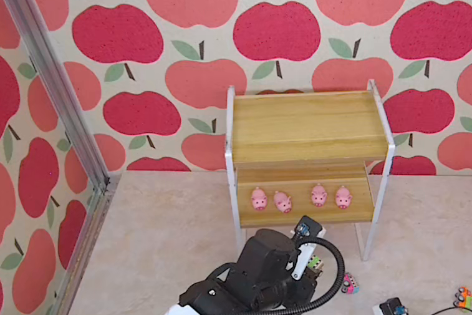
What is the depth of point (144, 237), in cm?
112.2
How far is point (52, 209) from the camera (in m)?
1.042
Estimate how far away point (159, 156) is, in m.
1.232
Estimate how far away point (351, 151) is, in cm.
81.8
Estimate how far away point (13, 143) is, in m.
0.895
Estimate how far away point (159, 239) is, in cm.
111.0
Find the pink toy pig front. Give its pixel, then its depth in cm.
(343, 196), 95.0 cm
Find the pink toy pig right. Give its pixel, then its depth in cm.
(259, 199), 94.3 cm
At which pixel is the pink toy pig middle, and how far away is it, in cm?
(283, 203), 93.6 cm
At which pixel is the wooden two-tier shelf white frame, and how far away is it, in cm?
(295, 158), 80.2 cm
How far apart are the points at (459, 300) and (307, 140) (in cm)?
47.7
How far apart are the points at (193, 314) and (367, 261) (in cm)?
59.1
